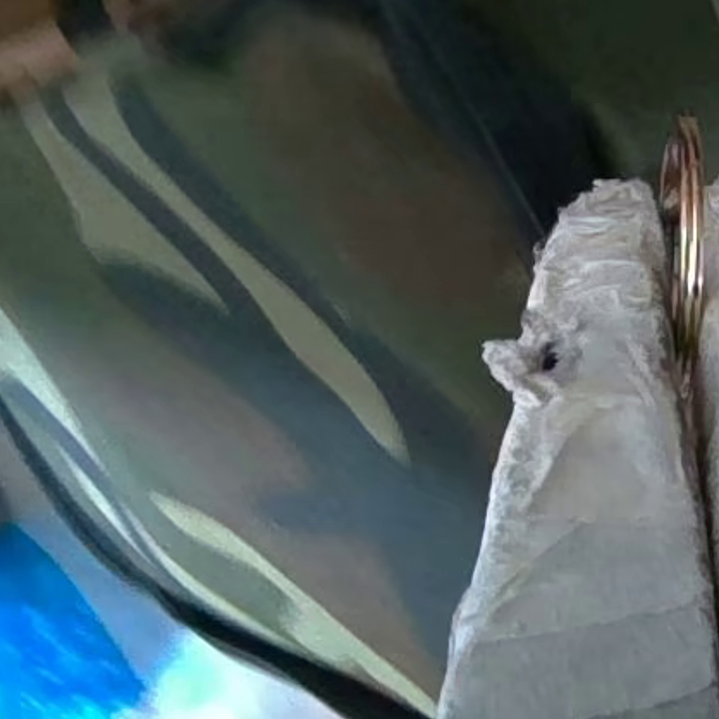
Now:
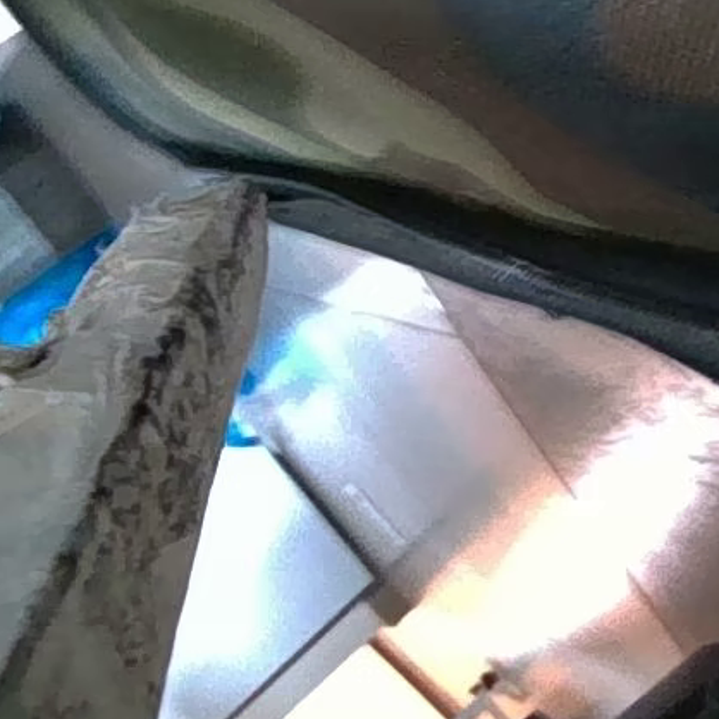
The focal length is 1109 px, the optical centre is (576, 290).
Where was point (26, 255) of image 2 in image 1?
out of view
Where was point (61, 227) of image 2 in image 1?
out of view
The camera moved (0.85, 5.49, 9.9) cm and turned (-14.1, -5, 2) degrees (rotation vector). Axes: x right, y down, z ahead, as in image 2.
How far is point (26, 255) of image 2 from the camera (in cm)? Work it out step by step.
Same point in image 1: out of view, so can't triangulate
Depth by eye ~ 166.2 cm
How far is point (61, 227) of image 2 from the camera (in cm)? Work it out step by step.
Same point in image 1: out of view, so can't triangulate
Depth by eye ~ 169.9 cm
